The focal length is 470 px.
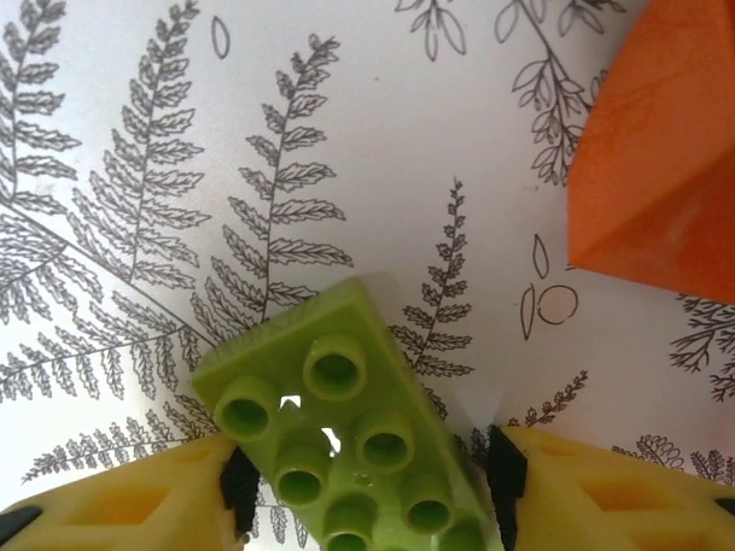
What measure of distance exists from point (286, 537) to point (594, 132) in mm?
98

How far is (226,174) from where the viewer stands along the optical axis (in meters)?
0.073

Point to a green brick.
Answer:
[342,417]

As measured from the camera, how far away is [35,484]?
0.096 metres

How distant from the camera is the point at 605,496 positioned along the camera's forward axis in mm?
71

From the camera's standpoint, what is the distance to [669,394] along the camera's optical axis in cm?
8.8

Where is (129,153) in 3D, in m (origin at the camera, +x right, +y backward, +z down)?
(-0.037, -0.072, -0.019)

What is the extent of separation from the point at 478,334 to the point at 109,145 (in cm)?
6.8

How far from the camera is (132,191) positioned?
0.243 feet

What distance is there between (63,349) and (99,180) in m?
0.033

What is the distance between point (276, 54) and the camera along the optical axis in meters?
0.067

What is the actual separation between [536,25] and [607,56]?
0.038 feet

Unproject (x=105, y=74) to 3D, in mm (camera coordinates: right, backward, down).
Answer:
(-38, -68, -29)

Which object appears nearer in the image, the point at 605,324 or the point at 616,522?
the point at 616,522

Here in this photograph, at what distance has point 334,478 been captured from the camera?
82 mm

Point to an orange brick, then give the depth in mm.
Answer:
[668, 164], 50 mm

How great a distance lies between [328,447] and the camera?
0.262 feet

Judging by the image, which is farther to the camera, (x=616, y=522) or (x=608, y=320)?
(x=608, y=320)
